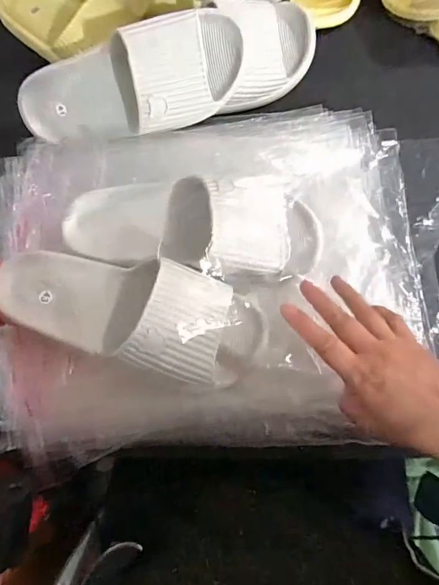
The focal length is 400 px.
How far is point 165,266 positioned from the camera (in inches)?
13.76

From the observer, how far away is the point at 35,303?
370 millimetres

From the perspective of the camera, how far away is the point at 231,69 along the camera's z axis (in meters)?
0.443

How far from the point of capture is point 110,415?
0.358 metres

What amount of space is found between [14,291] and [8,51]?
42.8 cm

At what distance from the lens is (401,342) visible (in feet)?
1.101

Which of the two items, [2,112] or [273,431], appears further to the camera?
[2,112]

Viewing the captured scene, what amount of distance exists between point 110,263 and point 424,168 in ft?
1.108

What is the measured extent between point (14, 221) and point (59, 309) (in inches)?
5.08

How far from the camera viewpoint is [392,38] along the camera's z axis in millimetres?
567

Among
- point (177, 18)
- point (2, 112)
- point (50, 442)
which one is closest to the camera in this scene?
point (50, 442)

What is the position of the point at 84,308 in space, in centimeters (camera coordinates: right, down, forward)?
(-13.1, 1.6, 37.7)

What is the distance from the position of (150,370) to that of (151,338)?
0.034 m

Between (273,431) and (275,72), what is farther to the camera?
(275,72)

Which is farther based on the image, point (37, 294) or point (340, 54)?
point (340, 54)

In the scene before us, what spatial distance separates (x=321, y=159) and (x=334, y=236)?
86mm

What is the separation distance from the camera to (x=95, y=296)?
38.3cm

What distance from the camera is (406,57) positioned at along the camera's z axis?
561 millimetres

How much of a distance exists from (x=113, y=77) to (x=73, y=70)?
4.5 centimetres

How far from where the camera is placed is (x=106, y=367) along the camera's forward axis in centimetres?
36.3

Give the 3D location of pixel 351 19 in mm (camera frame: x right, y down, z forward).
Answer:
(183, -383, 567)

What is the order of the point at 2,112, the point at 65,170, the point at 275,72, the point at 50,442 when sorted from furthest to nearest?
the point at 2,112, the point at 275,72, the point at 65,170, the point at 50,442

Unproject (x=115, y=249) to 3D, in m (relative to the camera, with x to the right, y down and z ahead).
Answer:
(-0.107, -0.043, 0.402)
